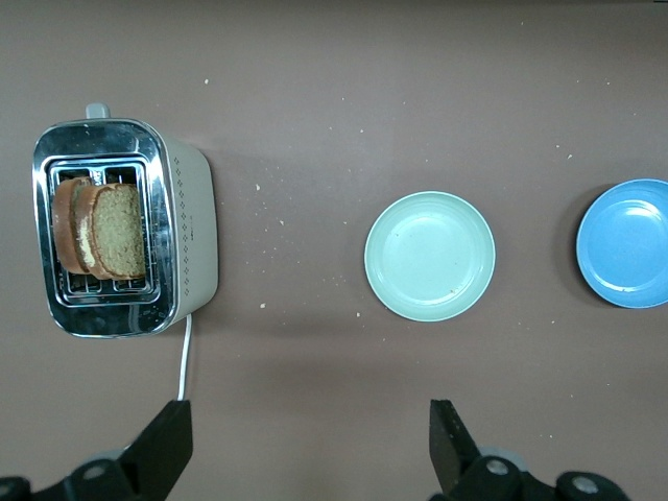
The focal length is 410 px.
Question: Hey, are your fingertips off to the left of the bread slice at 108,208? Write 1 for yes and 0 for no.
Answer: 0

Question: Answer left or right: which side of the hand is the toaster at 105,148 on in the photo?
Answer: left

